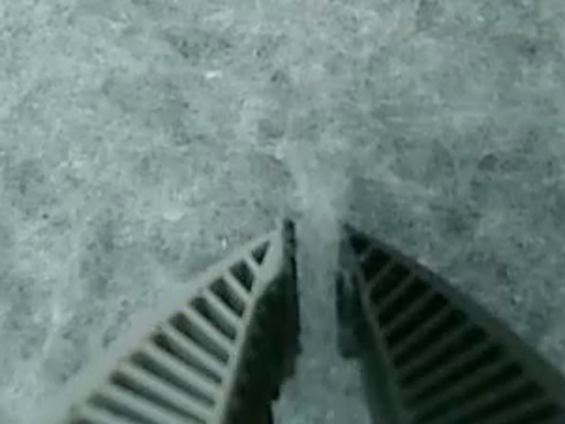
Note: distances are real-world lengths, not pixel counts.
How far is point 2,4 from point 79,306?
0.199ft

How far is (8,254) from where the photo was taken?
0.535ft

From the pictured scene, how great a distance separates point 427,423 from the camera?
0.305 feet

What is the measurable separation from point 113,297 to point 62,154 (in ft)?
0.094

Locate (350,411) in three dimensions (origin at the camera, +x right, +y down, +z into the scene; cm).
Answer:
(1.2, 3.5, 15.0)

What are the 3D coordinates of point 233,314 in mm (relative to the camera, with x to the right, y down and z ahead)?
(-6, 13, 115)

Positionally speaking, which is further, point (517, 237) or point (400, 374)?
point (517, 237)

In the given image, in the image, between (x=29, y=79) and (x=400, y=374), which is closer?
(x=400, y=374)

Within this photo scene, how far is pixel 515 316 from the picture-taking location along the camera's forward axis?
148 mm

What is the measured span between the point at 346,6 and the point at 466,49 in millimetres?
25

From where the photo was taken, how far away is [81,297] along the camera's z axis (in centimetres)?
16.0

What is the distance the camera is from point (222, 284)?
0.399ft

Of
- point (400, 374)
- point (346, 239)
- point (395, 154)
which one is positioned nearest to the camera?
point (400, 374)

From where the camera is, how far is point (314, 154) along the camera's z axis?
0.157 metres

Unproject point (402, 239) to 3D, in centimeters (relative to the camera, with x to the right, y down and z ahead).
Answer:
(2.2, 0.5, 15.3)

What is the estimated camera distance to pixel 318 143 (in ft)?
0.516

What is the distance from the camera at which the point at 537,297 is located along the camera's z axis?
14.8 centimetres

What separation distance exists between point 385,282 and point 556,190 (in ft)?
0.153

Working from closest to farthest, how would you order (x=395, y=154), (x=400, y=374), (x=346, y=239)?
1. (x=400, y=374)
2. (x=346, y=239)
3. (x=395, y=154)

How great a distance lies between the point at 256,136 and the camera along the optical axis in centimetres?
15.9

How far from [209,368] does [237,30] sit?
79 millimetres

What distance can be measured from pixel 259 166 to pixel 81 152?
34mm

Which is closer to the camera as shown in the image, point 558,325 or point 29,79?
point 558,325
